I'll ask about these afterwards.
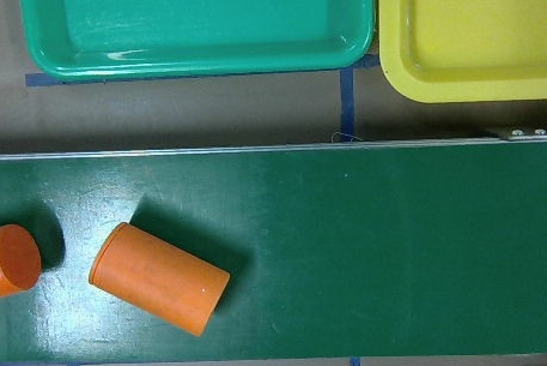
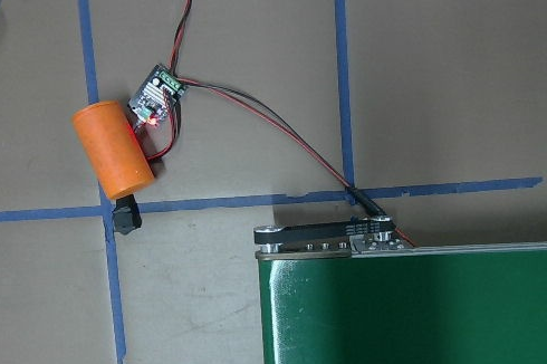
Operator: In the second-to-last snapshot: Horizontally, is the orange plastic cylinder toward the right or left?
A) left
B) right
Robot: A
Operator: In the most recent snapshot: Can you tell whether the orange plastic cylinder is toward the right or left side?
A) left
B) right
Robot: A
